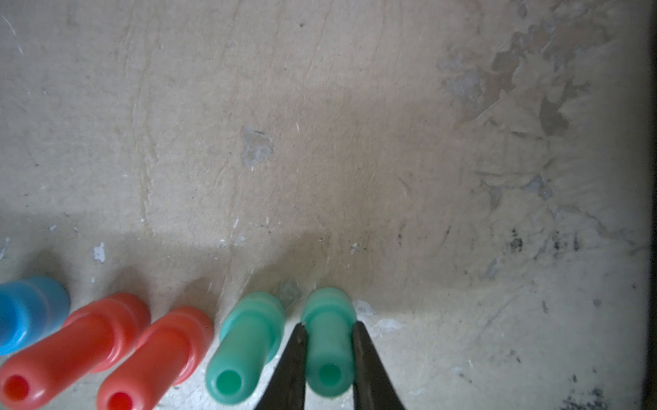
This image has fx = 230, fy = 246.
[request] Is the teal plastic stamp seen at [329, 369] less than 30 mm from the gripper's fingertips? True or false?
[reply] True
